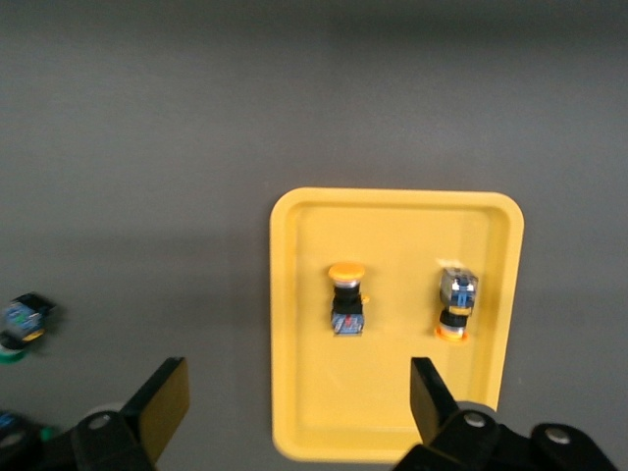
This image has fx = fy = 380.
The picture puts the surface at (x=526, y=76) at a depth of 39cm.
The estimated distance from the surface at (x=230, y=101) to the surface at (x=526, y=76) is 31cm.
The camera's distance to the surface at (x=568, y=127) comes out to 40cm.
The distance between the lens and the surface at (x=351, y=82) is 40cm.
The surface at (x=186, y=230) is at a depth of 43cm.
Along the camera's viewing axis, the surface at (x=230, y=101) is 40cm out.
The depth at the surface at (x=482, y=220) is 42cm.
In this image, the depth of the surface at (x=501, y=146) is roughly 41cm.
